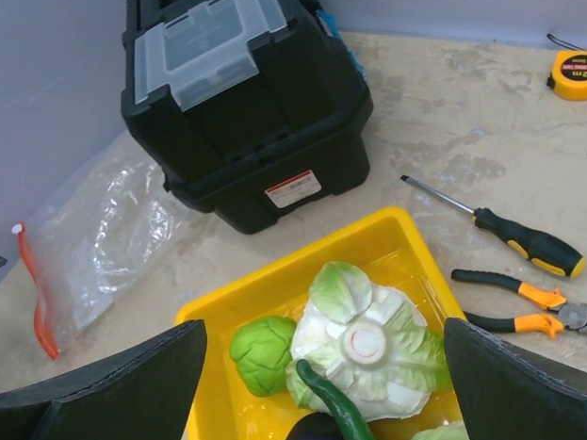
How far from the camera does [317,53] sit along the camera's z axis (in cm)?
33.3

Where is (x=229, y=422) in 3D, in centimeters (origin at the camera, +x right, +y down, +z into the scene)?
(-5.9, 18.9, 38.3)

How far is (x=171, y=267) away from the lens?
530 mm

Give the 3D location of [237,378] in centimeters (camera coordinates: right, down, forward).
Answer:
(-5.5, 15.9, 41.4)

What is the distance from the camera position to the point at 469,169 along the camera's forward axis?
43.0 centimetres

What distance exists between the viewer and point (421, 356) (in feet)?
0.984

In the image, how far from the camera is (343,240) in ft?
1.246

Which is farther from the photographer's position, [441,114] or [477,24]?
[477,24]

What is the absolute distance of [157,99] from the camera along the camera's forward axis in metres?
0.335

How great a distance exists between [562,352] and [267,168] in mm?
301

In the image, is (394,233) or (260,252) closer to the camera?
(394,233)

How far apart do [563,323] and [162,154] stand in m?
0.369

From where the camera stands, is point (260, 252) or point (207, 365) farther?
point (260, 252)

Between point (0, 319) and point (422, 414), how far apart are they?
594 mm

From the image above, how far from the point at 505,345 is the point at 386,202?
13.98 inches

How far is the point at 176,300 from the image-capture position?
1.643 feet

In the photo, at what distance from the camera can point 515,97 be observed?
0.451m

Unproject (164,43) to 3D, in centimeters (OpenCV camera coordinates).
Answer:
(-11.5, -15.9, 37.9)

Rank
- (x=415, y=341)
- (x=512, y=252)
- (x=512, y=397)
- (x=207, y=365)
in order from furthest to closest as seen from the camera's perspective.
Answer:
(x=207, y=365) → (x=512, y=252) → (x=415, y=341) → (x=512, y=397)

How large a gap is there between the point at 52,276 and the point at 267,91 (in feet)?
1.504

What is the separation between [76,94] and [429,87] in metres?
0.546

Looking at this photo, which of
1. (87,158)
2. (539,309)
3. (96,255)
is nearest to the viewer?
(539,309)

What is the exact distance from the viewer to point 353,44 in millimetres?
610
